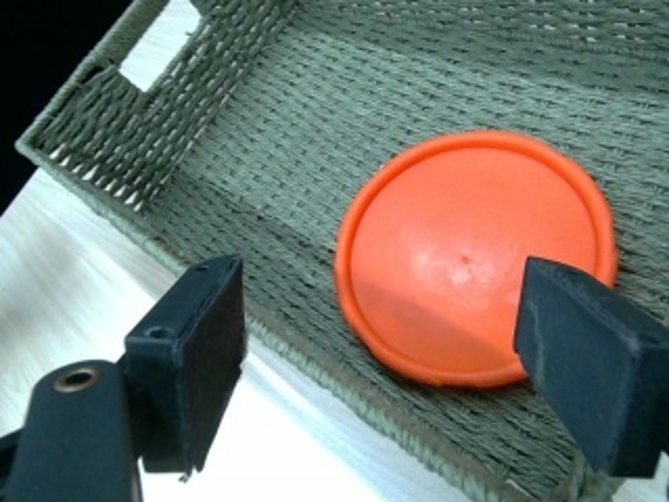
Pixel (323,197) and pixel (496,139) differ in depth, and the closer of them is pixel (496,139).
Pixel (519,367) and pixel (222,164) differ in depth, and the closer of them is pixel (519,367).
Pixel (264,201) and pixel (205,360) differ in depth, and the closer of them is pixel (205,360).
